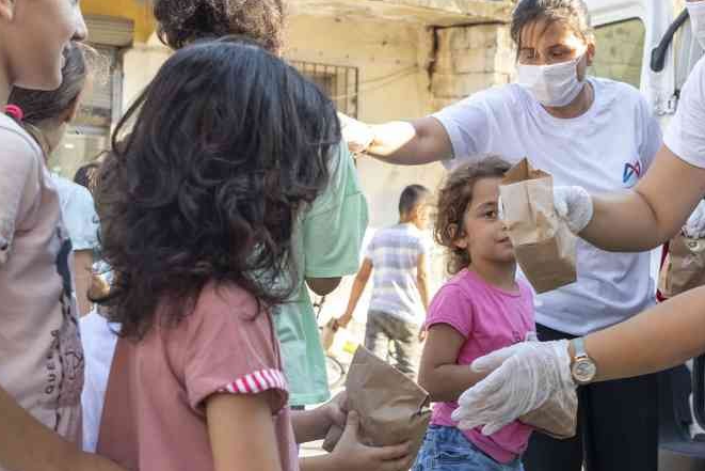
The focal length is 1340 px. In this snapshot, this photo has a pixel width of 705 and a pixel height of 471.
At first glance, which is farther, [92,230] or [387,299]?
[387,299]

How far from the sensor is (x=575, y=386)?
8.22 feet

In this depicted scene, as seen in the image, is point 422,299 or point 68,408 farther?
point 422,299

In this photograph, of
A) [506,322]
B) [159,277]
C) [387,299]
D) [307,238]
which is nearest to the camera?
[159,277]

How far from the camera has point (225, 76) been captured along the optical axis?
1929 mm

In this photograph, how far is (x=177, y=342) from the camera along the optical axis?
186 cm

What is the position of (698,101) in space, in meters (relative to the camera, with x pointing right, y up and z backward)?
(0.80, 0.31, -3.04)

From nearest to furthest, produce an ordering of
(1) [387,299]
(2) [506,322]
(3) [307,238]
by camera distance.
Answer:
(3) [307,238]
(2) [506,322]
(1) [387,299]

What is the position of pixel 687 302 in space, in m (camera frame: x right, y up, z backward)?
(0.62, -0.13, -2.46)

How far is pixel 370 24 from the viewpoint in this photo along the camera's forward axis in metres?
14.0

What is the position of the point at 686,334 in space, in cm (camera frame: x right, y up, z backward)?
(62, -18, -243)

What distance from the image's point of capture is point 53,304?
1945 mm

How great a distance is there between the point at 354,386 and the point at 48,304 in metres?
0.46

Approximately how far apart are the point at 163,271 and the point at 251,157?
20cm

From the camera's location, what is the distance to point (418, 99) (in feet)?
47.8

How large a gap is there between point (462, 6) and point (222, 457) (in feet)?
39.7

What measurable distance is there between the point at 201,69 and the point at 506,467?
4.87 ft

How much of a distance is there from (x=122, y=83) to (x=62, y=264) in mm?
10701

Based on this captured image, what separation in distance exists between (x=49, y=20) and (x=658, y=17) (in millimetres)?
3537

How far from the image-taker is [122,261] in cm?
190

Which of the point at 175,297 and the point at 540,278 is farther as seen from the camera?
the point at 540,278

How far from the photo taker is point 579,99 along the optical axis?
12.7ft

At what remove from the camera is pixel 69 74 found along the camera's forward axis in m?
2.83
